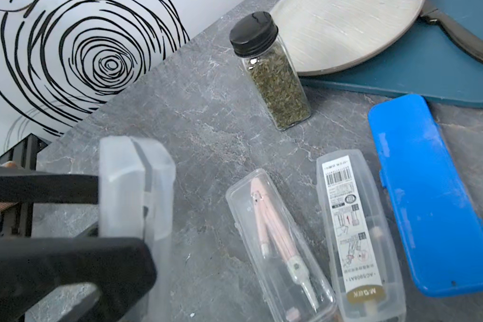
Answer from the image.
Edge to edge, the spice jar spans 1.5 inches.
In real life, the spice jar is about 4.3 inches long.
